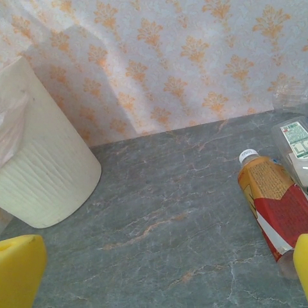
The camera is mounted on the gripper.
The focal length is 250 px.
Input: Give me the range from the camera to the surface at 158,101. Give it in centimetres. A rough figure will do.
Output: 60 cm
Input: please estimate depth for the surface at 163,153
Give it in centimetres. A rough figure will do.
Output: 57 cm
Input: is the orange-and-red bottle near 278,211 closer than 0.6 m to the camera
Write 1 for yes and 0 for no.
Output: 1
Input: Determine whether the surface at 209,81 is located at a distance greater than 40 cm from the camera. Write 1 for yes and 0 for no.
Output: 1
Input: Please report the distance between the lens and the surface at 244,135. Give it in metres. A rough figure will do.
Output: 0.48 m
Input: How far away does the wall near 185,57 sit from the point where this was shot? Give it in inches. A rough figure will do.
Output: 20 in
